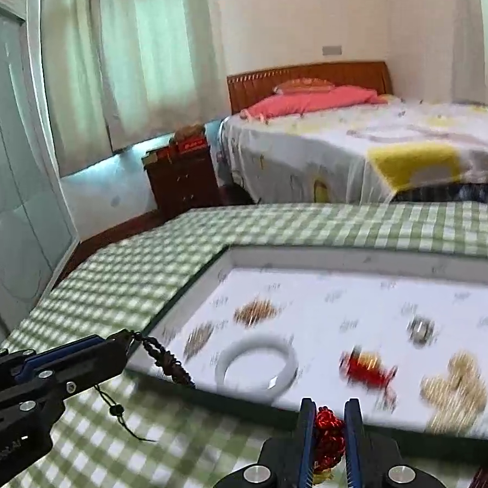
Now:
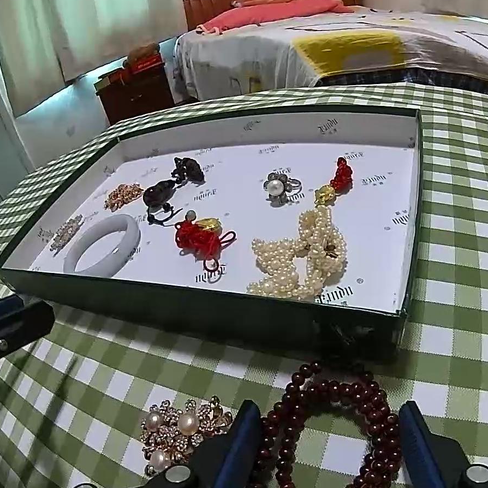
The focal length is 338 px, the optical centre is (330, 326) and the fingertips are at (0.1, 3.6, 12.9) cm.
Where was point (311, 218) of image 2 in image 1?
[460, 362]
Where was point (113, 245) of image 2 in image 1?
[277, 368]
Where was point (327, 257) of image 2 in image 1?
[477, 393]
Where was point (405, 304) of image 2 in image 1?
out of view
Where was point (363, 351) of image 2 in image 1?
out of view
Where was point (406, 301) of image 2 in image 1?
out of view
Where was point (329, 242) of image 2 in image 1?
[477, 382]
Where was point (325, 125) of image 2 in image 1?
[435, 267]
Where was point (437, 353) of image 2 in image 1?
out of view
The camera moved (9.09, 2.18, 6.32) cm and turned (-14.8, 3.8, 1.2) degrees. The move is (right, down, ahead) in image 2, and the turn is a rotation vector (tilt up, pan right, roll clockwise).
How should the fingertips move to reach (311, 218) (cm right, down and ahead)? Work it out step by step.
Match in image 1: (460, 362)
Lens distortion: too large to triangulate
Estimated depth ≈ 17.6 cm
Right of the camera ≈ -1.0 cm
Down from the camera ≈ -5.8 cm
Offset = (right, down, depth) − fingertips = (-1.0, -5.8, 17.6) − (0.1, 3.6, 12.9) = (-1.1, -9.4, 4.7) cm
Would closing now pinch that exact spot? no
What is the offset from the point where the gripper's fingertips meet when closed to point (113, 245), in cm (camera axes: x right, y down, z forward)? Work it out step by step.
Match in image 1: (277, 368)
Lens distortion: too large to triangulate
Estimated depth ≈ 21.1 cm
Right of the camera ≈ -16.4 cm
Down from the camera ≈ -6.1 cm
Offset = (right, down, depth) − fingertips = (-16.4, -6.1, 21.1) − (0.1, 3.6, 12.9) = (-16.5, -9.7, 8.2) cm
Would closing now pinch that exact spot? no
